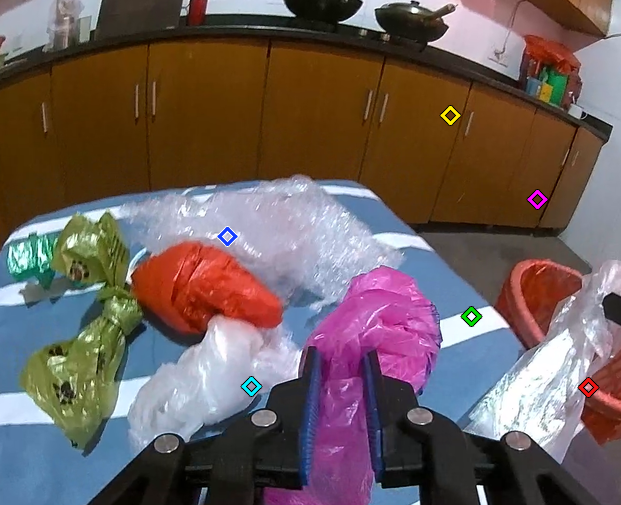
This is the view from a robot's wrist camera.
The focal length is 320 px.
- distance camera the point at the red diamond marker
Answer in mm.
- 196 millimetres.
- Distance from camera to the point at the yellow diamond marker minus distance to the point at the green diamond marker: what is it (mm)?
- 796 millimetres.
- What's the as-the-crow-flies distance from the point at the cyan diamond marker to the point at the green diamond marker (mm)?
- 214 millimetres.
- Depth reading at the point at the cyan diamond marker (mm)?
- 170 millimetres.
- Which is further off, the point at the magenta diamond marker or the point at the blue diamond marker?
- The point at the magenta diamond marker.
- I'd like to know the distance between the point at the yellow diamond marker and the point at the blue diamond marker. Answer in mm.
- 1146 millimetres.
